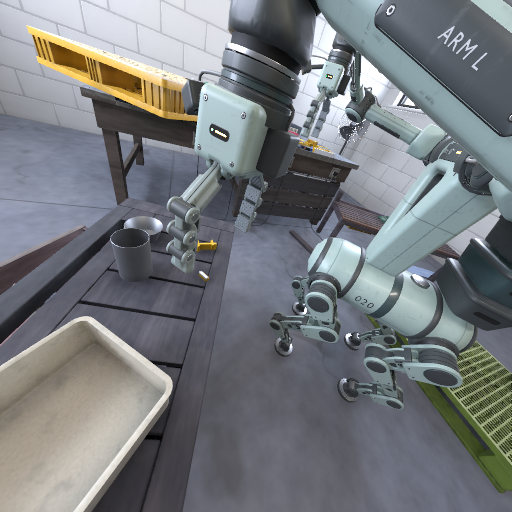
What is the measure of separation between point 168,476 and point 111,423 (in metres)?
0.121

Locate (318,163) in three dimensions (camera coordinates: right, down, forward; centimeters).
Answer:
(54.3, -80.3, 163.8)

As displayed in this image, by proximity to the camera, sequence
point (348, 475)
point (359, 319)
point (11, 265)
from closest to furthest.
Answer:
point (11, 265), point (348, 475), point (359, 319)

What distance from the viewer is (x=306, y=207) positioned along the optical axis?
195.2cm

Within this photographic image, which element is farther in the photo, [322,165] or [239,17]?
[322,165]

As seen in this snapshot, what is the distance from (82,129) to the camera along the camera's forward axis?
7.645 ft

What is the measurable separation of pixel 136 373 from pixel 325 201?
202.6cm

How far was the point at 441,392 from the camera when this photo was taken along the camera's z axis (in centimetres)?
102.3

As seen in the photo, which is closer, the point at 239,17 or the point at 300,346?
the point at 239,17

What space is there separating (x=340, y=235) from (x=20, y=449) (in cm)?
235.4

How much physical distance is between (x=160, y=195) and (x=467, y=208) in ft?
6.338

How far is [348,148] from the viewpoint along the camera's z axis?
11.328ft

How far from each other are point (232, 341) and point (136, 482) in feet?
2.141

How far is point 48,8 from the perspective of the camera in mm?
1728

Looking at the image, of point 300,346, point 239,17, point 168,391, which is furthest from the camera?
point 300,346

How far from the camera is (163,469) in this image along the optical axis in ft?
0.940

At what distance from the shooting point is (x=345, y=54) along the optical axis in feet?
1.506

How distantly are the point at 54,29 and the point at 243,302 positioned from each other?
3152 millimetres

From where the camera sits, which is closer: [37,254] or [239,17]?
[239,17]

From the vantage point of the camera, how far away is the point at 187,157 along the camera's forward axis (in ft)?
8.839

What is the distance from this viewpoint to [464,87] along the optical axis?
3.43 inches

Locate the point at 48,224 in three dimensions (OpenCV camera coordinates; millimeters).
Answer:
(-1247, -189, 1134)

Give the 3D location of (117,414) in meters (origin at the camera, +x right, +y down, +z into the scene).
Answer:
(-0.231, 0.265, 0.315)
